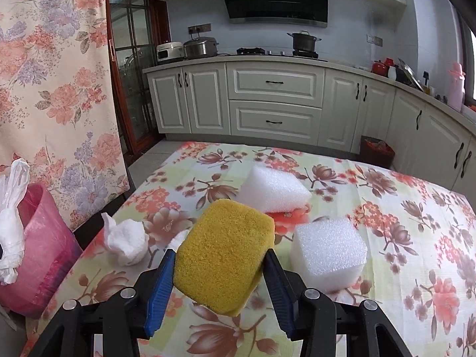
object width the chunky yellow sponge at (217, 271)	1.9 inches
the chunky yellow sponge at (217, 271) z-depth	4.2 inches
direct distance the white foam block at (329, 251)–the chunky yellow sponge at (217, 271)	4.5 inches
